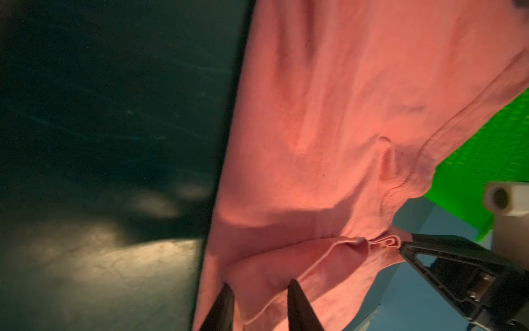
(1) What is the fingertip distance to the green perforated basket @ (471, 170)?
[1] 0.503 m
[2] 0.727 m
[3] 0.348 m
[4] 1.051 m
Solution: 3
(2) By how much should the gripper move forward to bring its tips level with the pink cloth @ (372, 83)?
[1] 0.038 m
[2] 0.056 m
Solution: 2
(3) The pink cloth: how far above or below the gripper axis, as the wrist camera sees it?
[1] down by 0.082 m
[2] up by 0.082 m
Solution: 2
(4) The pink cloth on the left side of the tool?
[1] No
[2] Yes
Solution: 1
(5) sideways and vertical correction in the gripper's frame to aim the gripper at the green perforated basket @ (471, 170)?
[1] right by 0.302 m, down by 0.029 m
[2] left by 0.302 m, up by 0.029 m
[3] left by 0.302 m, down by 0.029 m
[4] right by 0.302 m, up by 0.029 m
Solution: 1
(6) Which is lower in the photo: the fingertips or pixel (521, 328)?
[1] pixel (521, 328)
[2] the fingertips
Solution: 1
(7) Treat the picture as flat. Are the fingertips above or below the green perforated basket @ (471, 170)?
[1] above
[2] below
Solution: 2
